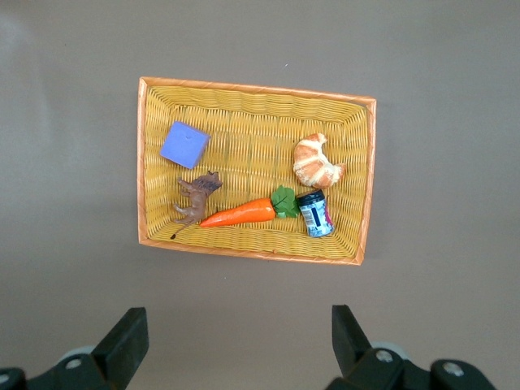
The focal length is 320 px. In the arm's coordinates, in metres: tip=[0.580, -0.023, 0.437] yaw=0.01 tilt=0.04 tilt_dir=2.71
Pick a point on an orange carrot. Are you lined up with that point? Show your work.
Orange carrot: pixel (258, 210)
Going straight down, the gripper lands at: (262, 207)
Error right in the image: about -0.006 m
Error up in the image: about -0.006 m
Image right, in the arm's axes = (cos(yaw), sin(yaw)) = (cos(0.01), sin(0.01)) = (1.000, 0.010)
Image up, in the arm's axes = (-sin(yaw), cos(yaw)) = (-0.010, 1.000)
Move = error right * image right + error up * image up = -0.006 * (1.000, 0.010) + (-0.006) * (-0.010, 1.000) = (-0.006, -0.006) m
New position = tip + move = (0.580, -0.023) + (-0.006, -0.006) = (0.574, -0.029) m
Length of the move = sqrt((-0.006)^2 + (-0.006)^2) = 0.008 m
Lined up (within 0.02 m)? 0.008 < 0.02, so yes
